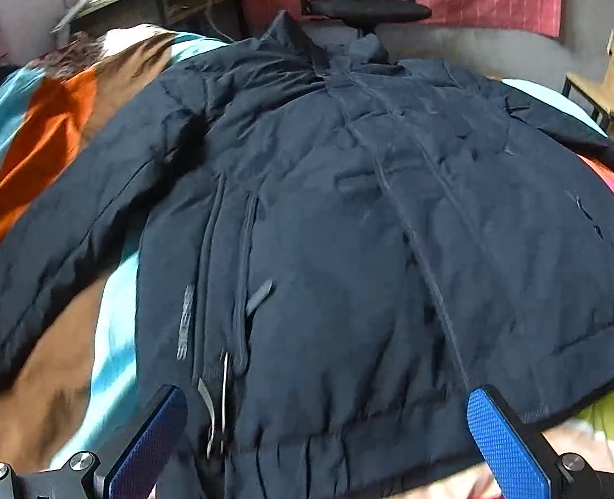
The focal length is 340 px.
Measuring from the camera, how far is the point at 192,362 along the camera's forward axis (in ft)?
0.720

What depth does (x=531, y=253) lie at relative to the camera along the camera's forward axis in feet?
0.815

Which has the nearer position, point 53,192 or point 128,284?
point 128,284

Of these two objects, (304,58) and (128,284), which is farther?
(304,58)

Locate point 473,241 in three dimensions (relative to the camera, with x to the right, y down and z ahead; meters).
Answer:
(0.141, -0.009, 0.270)

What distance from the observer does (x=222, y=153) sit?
40.5 cm

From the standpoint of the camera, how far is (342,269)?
0.254 m

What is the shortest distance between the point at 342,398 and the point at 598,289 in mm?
239

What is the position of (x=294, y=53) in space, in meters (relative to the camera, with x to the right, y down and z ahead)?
(-0.023, -0.322, 0.496)

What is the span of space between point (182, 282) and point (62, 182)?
0.964 feet

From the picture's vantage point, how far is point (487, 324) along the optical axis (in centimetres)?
22.2

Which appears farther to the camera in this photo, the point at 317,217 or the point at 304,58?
the point at 304,58

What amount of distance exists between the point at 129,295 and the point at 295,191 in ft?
0.628

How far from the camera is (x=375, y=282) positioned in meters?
0.246

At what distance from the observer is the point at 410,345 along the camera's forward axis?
215 mm

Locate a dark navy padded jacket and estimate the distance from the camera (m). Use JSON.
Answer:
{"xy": [351, 249], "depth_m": 0.269}

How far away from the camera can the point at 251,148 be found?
1.317 feet

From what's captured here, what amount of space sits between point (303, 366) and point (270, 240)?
0.116 m
